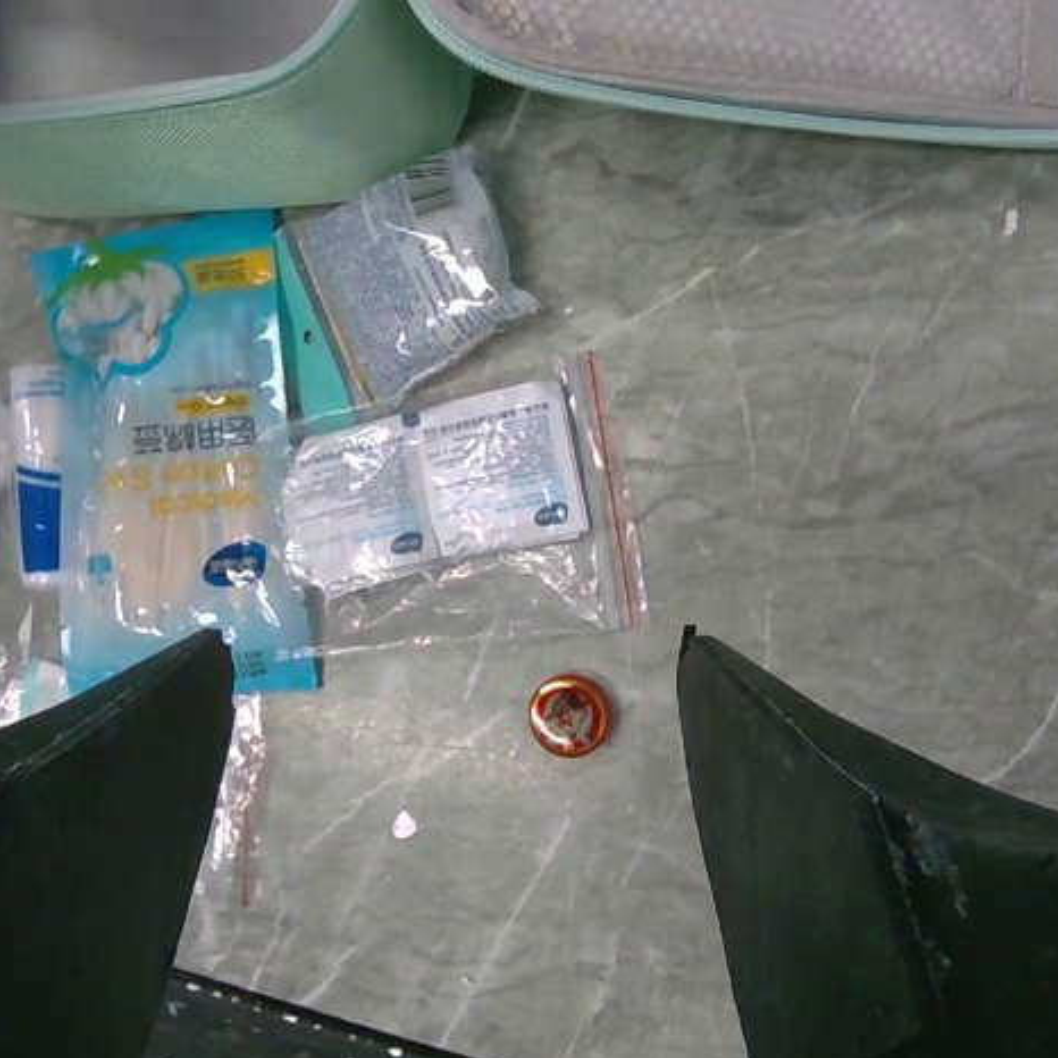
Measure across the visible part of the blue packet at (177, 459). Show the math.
Actual size: about 8.3 cm
Endpoints: (63, 471), (287, 449)
Size in the image = sqrt((287 - 63)^2 + (471 - 449)^2) = 225 px
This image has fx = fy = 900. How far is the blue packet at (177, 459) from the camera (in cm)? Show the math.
Depth = focal length * actual size / size in the image = 900 * 8.3 / 225 = 33.2 cm
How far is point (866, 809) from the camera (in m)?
0.077
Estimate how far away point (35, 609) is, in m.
0.360
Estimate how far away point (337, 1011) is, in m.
0.312
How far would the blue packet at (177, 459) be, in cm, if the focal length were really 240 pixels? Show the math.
Depth = focal length * actual size / size in the image = 240 * 8.3 / 225 = 8.9 cm
